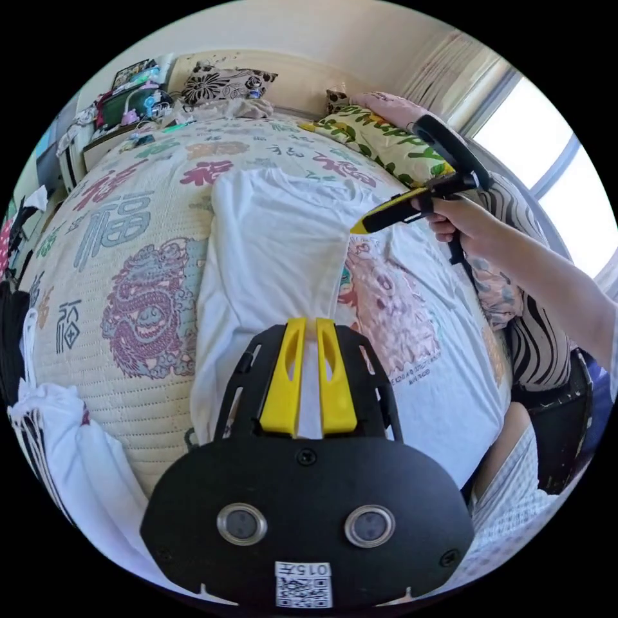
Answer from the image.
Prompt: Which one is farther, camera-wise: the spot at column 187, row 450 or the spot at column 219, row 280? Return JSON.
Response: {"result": "spot at column 219, row 280"}

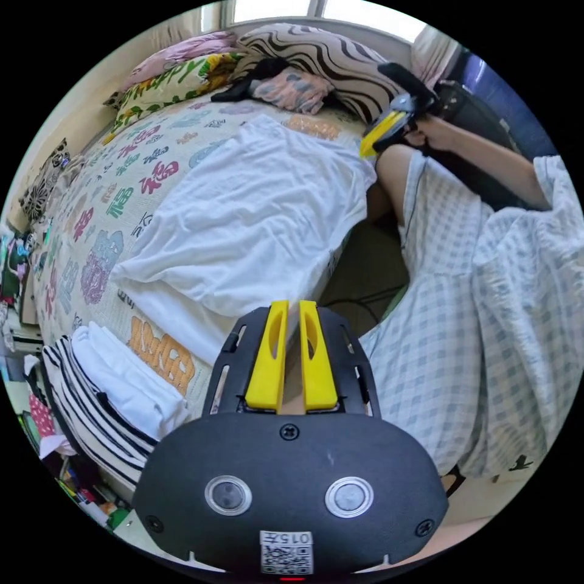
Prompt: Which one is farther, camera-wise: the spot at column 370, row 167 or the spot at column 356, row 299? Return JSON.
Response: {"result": "spot at column 356, row 299"}

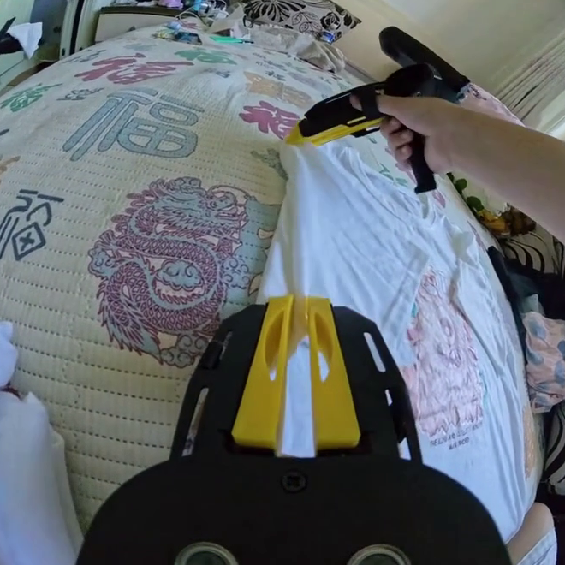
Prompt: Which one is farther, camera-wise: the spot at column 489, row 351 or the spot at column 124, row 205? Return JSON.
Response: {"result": "spot at column 489, row 351"}

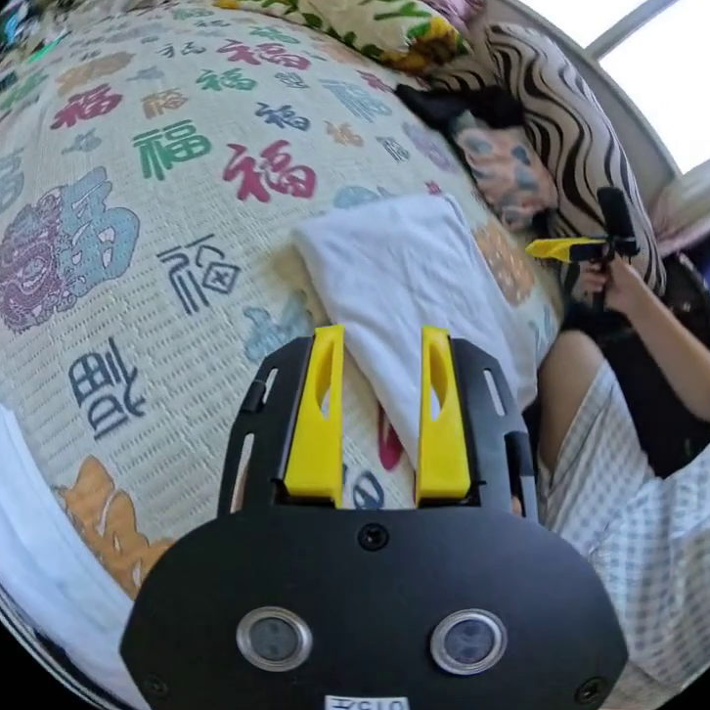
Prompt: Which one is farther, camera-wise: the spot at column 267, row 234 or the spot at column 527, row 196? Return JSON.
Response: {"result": "spot at column 527, row 196"}

